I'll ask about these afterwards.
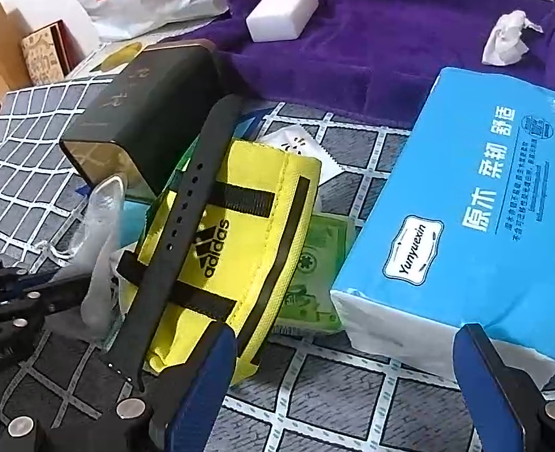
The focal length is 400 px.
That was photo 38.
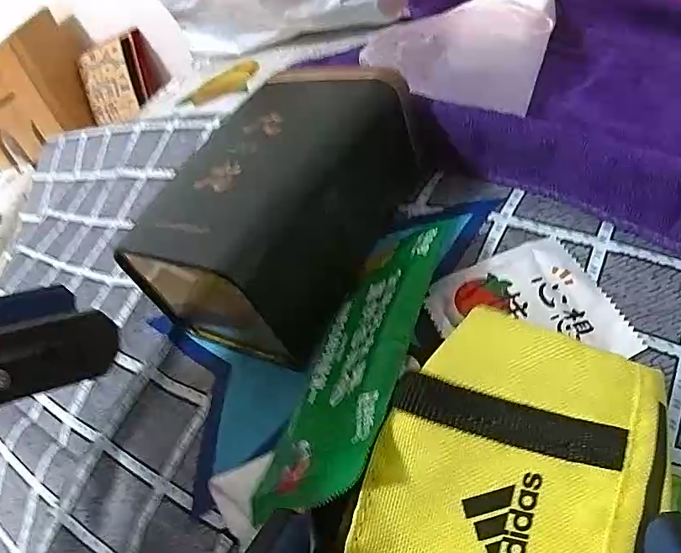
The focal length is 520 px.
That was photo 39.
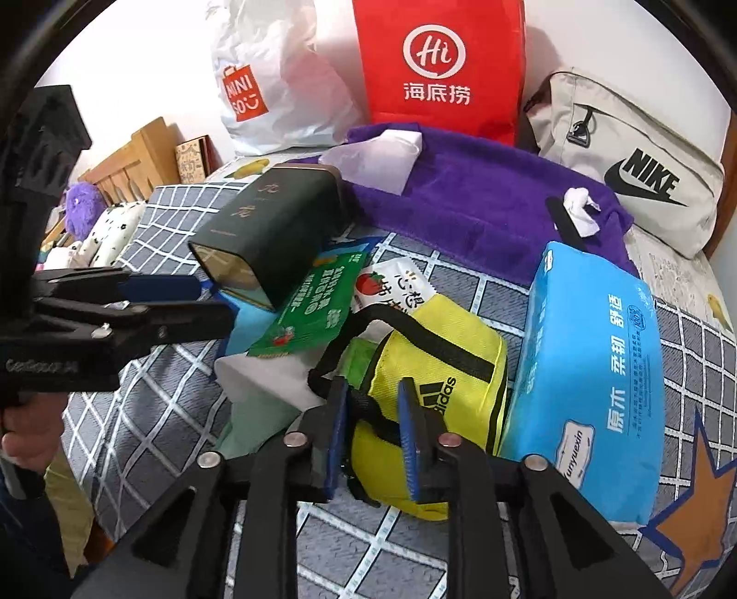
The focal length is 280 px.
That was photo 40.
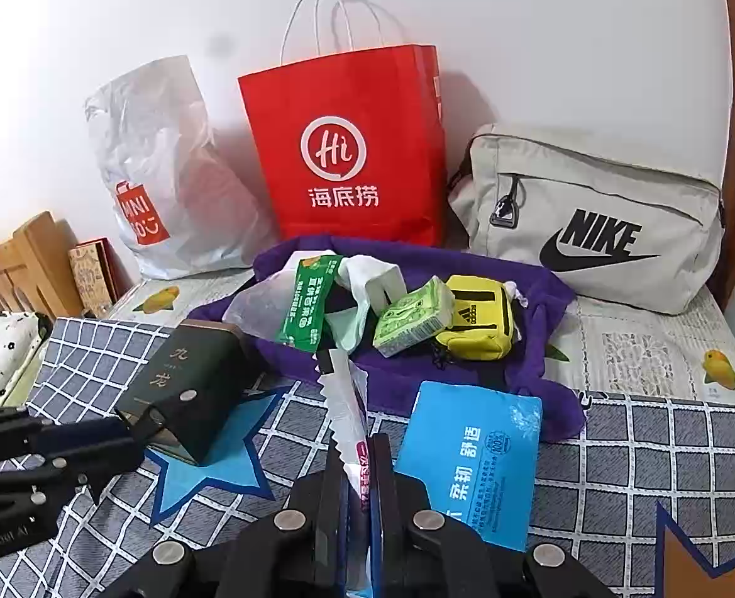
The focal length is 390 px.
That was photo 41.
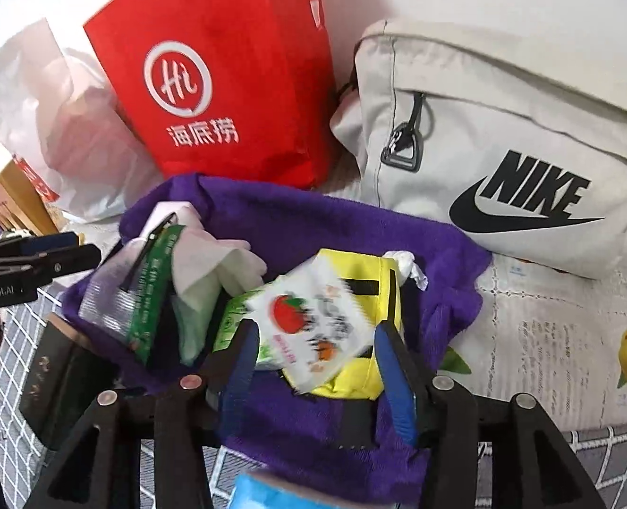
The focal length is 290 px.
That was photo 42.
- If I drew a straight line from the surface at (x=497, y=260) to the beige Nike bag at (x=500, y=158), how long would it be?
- Roughly 0.098 meters.
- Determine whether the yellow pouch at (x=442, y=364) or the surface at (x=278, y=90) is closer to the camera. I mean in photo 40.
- The yellow pouch at (x=442, y=364) is closest.
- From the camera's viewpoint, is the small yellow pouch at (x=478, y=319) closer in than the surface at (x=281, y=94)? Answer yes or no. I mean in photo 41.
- yes
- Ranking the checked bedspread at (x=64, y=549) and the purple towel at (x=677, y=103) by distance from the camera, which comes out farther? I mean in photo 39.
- I'd go with the purple towel.
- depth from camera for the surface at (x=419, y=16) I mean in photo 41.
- The depth is 0.426 meters.
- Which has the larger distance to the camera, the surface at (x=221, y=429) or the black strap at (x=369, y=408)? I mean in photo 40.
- The surface at (x=221, y=429) is deeper.
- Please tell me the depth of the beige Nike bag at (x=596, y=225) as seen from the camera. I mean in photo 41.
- Looks like 0.365 meters.
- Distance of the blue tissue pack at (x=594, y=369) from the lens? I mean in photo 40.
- That's 0.097 meters.
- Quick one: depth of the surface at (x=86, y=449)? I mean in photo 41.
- Roughly 0.139 meters.
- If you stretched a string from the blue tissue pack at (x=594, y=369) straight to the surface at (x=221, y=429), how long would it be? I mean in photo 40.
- Roughly 0.210 meters.
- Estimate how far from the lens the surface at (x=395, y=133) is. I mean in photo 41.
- The camera is 0.414 meters from the surface at (x=395, y=133).
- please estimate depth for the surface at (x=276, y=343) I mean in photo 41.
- Approximately 0.347 meters.
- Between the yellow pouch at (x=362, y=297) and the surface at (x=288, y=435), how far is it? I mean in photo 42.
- I'd say 0.109 meters.
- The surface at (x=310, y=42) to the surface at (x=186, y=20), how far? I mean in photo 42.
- Around 0.113 meters, point to point.
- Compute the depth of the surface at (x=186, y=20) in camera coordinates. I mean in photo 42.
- 0.163 meters.
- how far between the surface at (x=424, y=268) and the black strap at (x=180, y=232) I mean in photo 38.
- Roughly 0.100 meters in a straight line.
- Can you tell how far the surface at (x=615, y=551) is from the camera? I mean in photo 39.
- It's roughly 0.089 meters from the lens.
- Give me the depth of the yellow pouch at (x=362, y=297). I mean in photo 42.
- Looks like 0.195 meters.
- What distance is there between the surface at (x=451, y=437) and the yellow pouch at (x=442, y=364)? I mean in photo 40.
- 0.051 meters
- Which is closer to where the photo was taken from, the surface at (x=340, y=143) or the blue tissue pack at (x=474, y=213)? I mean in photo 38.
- That would be the blue tissue pack at (x=474, y=213).
